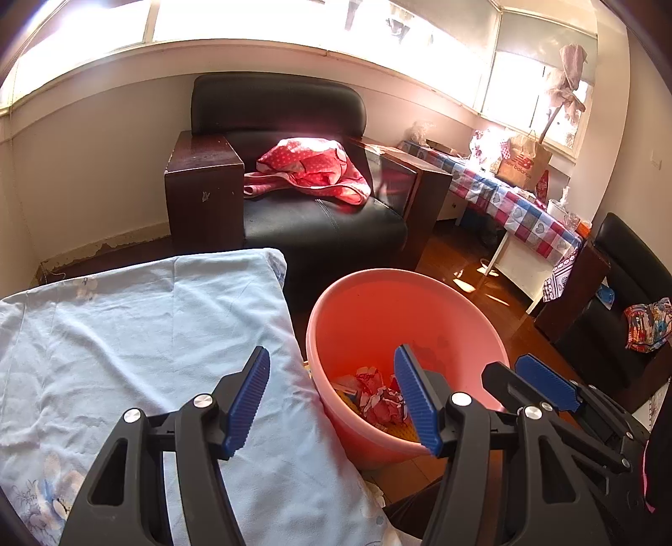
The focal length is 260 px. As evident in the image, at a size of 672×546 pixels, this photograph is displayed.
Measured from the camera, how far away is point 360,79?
1.07 meters

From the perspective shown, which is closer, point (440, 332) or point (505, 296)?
point (440, 332)

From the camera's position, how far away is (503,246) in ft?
4.08

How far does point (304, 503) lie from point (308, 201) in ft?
2.63

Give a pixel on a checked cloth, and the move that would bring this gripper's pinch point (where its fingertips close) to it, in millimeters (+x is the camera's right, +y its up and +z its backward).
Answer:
[513,206], offset (943, 449, -946)

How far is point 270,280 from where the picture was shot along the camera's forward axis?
31.6 cm

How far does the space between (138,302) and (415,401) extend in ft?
1.05

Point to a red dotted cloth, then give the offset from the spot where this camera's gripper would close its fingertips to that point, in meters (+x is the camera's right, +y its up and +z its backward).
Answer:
[311,168], offset (-0.078, 0.449, -0.723)

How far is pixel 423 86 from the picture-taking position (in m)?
1.23

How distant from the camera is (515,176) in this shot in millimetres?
1250

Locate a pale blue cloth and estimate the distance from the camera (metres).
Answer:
(139, 336), 0.224 metres

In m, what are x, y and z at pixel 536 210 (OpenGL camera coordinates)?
(1.022, 0.379, -0.970)

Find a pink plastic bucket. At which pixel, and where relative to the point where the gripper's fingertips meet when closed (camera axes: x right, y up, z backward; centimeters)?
[370,303], offset (4.8, 1.2, -20.3)

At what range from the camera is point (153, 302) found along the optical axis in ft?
0.86

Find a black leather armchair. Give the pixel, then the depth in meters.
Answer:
[319, 223], 0.737 meters

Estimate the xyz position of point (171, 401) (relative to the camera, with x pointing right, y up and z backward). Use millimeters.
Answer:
(-148, -106, -185)

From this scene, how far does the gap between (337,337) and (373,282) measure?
0.08 m

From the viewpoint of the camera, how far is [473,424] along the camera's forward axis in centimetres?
6.1

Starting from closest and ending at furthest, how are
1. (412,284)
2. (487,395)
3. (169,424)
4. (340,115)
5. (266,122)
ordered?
(169,424) < (487,395) < (412,284) < (266,122) < (340,115)

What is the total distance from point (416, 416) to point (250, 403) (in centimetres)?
6.2

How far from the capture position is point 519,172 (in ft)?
4.00

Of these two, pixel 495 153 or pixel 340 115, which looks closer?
pixel 340 115
